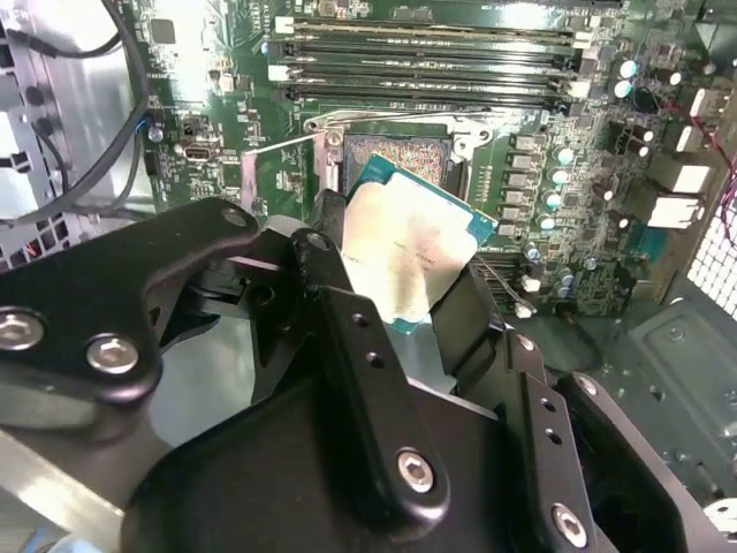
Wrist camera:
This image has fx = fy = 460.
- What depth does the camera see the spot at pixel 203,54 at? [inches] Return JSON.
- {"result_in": 9.2}
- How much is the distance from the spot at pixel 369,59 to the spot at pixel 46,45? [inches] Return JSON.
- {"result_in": 6.8}
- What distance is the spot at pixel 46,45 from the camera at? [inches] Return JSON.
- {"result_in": 9.5}
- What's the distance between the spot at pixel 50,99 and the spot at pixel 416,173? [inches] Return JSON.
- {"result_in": 8.5}
